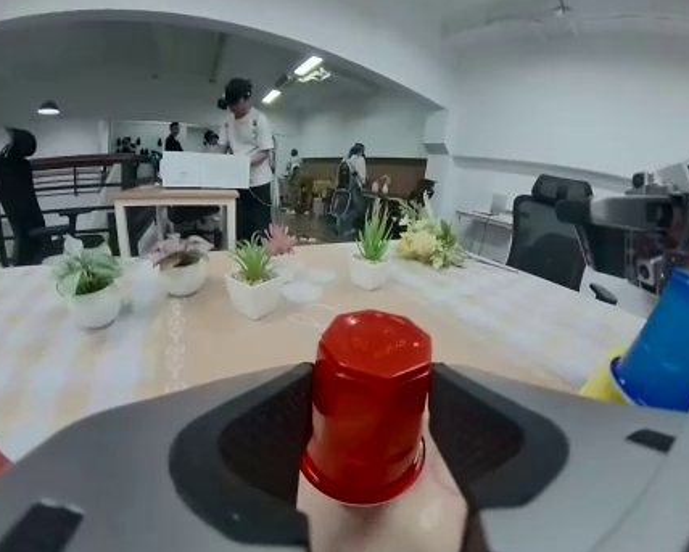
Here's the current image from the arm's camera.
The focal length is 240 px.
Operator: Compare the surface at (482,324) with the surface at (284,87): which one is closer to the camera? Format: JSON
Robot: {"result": "surface at (482,324)"}
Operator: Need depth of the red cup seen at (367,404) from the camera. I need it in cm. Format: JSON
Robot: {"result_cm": 8.4}
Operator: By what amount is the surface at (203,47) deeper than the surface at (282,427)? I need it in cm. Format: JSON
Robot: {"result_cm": 312.5}
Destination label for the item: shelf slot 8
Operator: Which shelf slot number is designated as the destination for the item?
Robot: Shelf slot 8
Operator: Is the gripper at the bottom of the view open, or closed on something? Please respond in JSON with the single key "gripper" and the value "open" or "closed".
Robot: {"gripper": "closed"}
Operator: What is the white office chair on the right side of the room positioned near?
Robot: That office chair is black, not white.
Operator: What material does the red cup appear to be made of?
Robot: The red cup appears to be made of glossy plastic.
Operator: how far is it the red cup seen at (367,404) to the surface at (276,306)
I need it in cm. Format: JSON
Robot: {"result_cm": 24.5}
